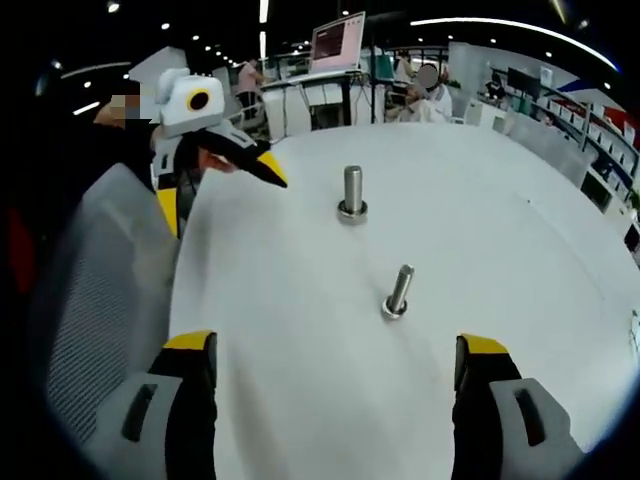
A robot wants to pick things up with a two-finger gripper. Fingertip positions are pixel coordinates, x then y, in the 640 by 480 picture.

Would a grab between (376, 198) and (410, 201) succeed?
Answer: No

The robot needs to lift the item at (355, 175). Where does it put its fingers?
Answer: [[338, 189], [369, 197]]

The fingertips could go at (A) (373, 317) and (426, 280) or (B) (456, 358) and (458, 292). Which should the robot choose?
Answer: A

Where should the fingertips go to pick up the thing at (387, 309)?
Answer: [[372, 293], [424, 296]]

